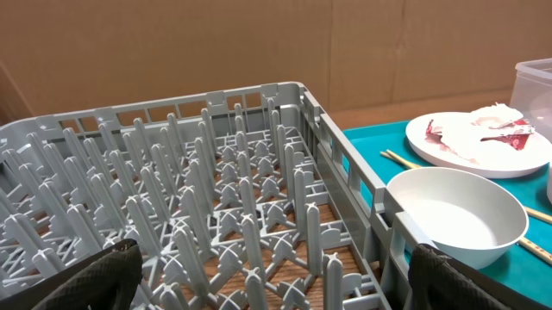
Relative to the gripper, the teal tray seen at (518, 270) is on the right.
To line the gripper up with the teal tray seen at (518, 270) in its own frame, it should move 22.2cm right and 13.3cm down.
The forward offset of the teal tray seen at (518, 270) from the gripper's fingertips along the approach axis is 11.1cm.
